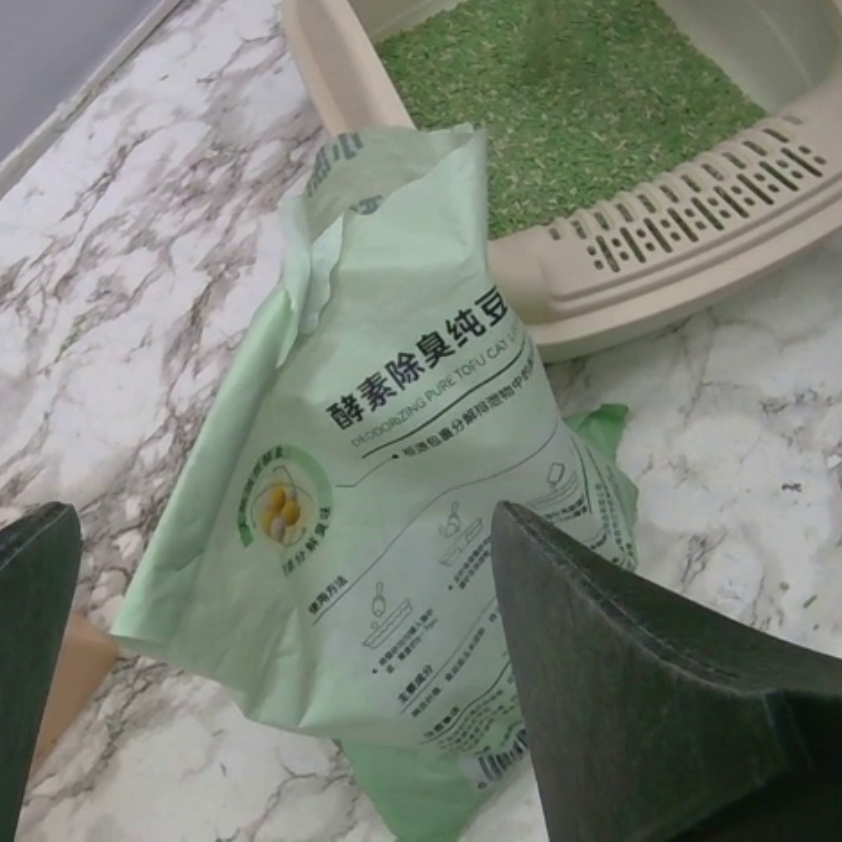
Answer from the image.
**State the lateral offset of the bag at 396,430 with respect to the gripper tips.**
3.6 cm to the right.

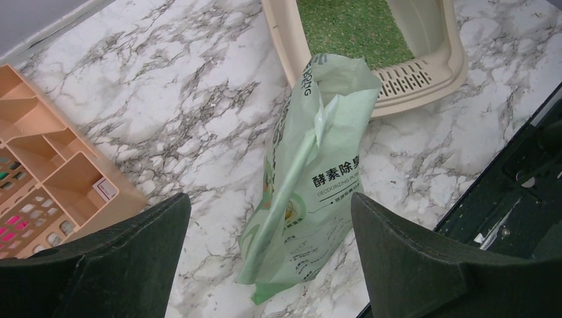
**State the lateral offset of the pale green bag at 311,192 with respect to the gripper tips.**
3.4 cm to the right.

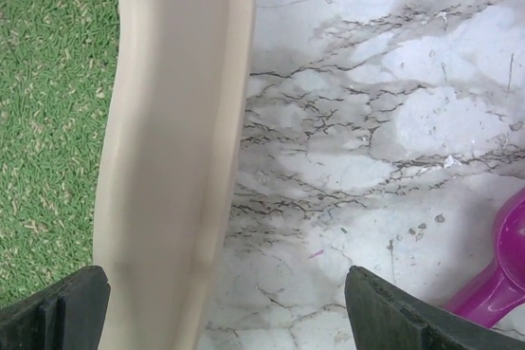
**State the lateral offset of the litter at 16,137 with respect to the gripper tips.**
16.3 cm to the left.

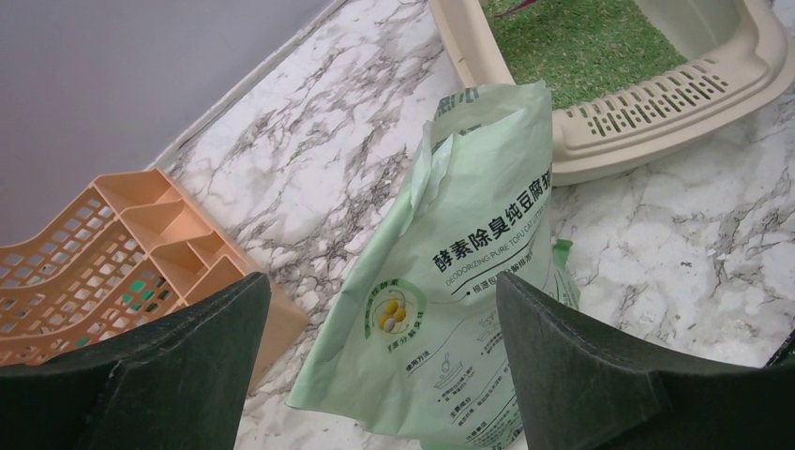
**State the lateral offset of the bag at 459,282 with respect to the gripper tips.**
4.4 cm to the right.

